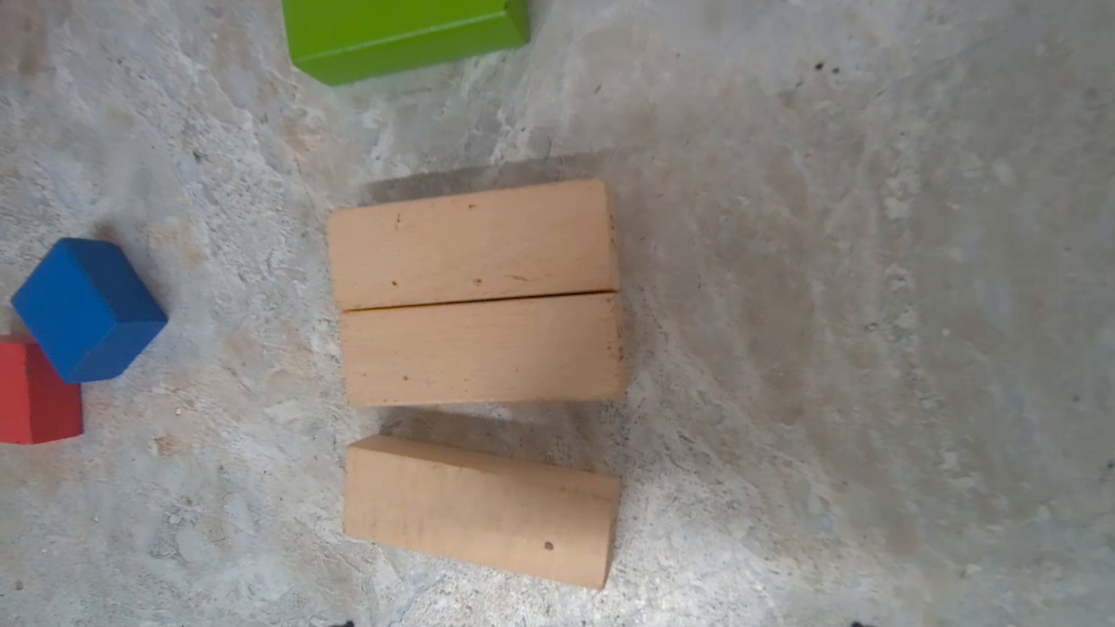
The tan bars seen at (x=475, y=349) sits 130 mm from the camera.
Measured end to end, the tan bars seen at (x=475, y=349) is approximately 76 mm.
